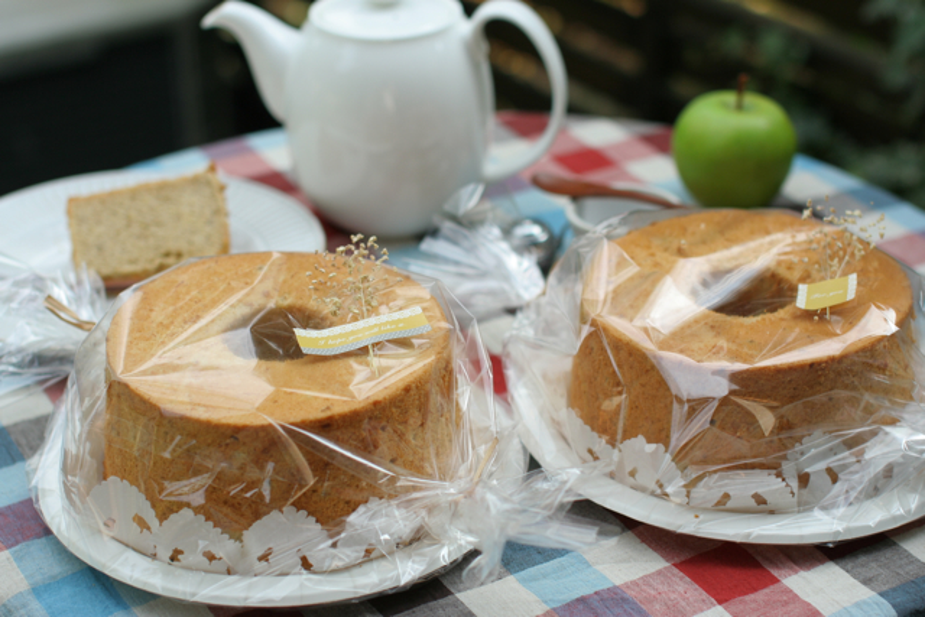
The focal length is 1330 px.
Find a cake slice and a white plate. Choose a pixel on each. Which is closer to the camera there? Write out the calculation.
Cake slice: pixel (149, 227), depth: about 90.3 cm
White plate: pixel (236, 587), depth: about 63.0 cm
Depths: 63.0 < 90.3
Closer to the camera: white plate
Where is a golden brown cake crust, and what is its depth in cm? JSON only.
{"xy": [266, 392], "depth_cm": 63.7}
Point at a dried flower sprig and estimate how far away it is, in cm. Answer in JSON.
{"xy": [353, 283], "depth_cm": 68.8}
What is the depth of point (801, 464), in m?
0.679
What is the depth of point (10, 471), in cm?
72.3
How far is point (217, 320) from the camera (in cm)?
68.4
